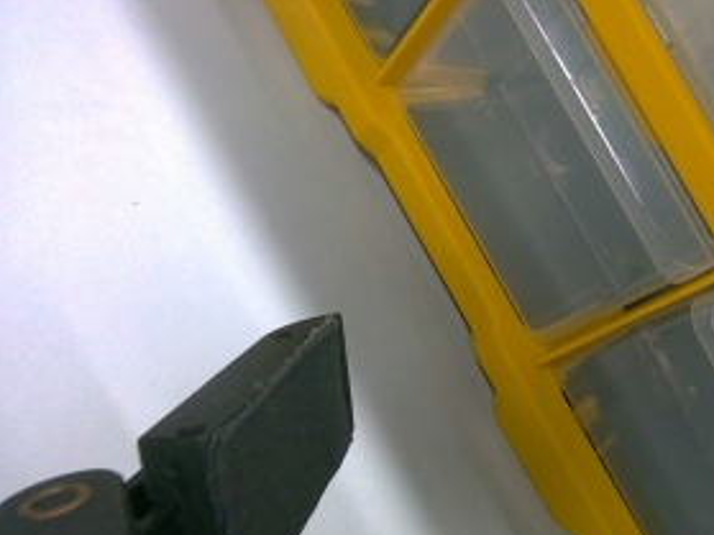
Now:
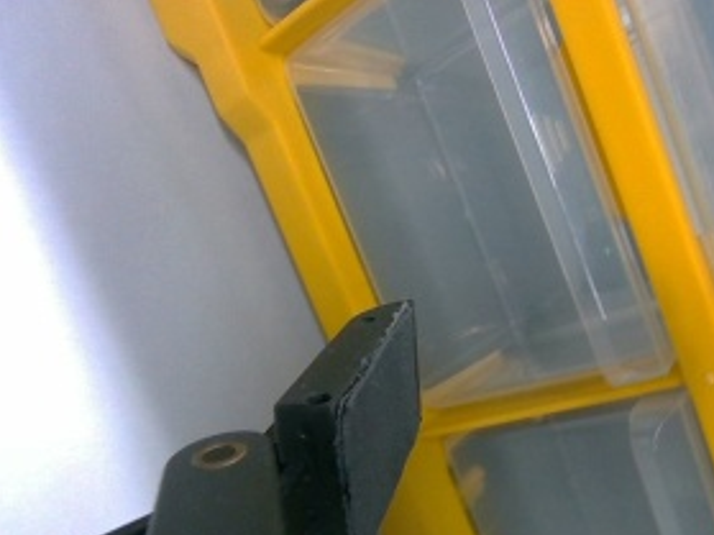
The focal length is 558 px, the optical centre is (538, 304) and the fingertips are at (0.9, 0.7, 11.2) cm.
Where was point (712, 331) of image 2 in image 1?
out of view
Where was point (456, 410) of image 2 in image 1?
[562, 339]
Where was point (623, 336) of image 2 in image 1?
[675, 242]
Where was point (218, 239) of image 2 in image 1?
[365, 230]
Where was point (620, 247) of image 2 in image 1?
[660, 168]
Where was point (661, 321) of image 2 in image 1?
[704, 222]
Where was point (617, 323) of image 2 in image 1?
[668, 232]
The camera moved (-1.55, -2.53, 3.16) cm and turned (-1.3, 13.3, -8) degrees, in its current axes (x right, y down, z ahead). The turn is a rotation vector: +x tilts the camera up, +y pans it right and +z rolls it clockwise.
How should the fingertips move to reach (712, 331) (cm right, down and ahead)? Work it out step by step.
Match in image 1: out of view, so can't triangulate
Depth by eye ≈ 12.1 cm
Right of the camera = (x − centre x) × depth ÷ focal length = (712 − 538) × 12.1 ÷ 558 = 3.8 cm
Down from the camera = (y − centre y) × depth ÷ focal length = (331 − 304) × 12.1 ÷ 558 = 0.6 cm
Offset = (right, down, depth) − fingertips = (3.8, 0.6, 12.1) − (0.9, 0.7, 11.2) = (2.9, -0.1, 0.9) cm
Would the fingertips close on that exact spot? maybe
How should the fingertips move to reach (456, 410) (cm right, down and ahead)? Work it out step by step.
Match in image 1: (562, 339)
Lens distortion: small
Without the rotation = (562, 339) rotated by (1.3, -13.3, 8) degrees = (427, 321)
Parallax in y = 321 − 410 = -89 px
Pixels from centre = 321 − 304 = 17 px
Depth = (focal length × move down − pixels from centre × move ahead) ÷ parallax = (558 × (-2.53) − 17 × 3.16) ÷ (-89) = (-1411.74 − 53.72) ÷ (-89) = -1465.46 ÷ (-89) = 16.5 cm
Right of the camera = (x − centre x) × depth ÷ focal length = (456 − 538) × 16.5 ÷ 558 = -2.4 cm
Down from the camera = (y − centre y) × depth ÷ focal length = (410 − 304) × 16.5 ÷ 558 = 3.1 cm
Offset = (right, down, depth) − fingertips = (-2.4, 3.1, 16.5) − (0.9, 0.7, 11.2) = (-3.3, 2.4, 5.3) cm
Would the fingertips close on that exact spot? no
